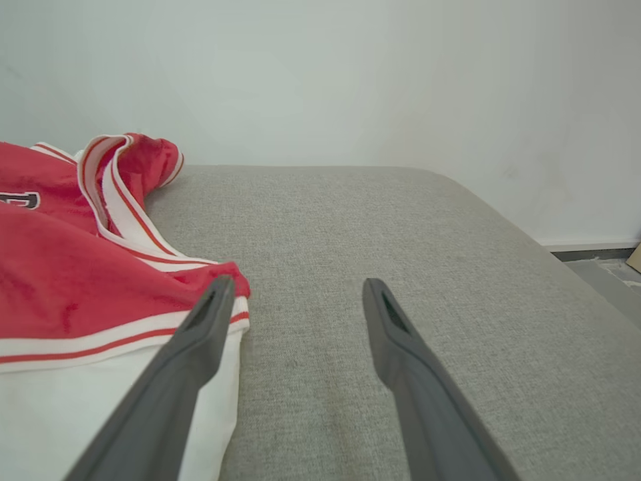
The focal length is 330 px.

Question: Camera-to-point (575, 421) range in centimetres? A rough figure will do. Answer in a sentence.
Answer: The camera is 17 cm from point (575, 421).

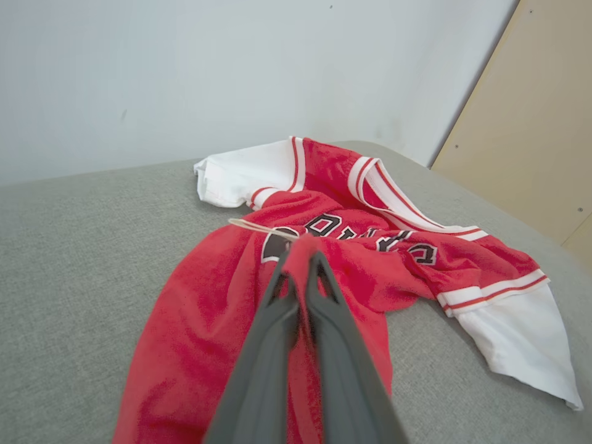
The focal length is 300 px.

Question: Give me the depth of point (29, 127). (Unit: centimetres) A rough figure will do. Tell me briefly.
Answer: Maybe 36 cm.

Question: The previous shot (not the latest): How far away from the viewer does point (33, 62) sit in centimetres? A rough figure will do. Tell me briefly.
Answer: Maybe 41 cm.

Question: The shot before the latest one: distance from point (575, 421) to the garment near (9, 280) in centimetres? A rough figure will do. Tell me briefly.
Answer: Roughly 30 cm in a straight line.

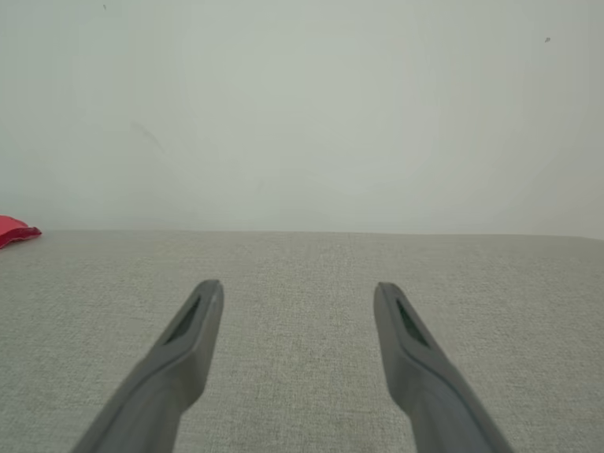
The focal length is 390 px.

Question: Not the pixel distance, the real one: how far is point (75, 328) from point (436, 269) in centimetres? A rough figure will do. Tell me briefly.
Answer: About 28 cm, straight-line.

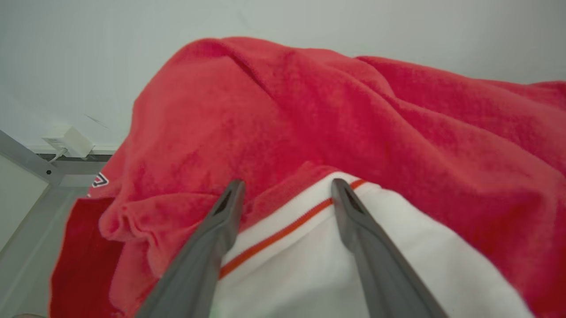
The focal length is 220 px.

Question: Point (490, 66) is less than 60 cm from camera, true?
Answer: Yes

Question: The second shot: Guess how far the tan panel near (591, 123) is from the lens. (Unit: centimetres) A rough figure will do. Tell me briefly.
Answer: Estimated at 94 cm.

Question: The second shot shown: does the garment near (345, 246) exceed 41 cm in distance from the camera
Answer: No

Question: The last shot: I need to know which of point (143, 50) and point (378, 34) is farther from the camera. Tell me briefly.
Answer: Point (143, 50).

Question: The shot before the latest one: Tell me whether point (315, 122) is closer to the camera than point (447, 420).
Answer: No

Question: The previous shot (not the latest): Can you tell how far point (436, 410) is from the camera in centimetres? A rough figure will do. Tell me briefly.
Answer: 7 cm from the camera.

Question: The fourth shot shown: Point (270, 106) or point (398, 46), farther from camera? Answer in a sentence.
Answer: Point (398, 46) sits farther back.

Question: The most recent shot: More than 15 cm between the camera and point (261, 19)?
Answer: Yes

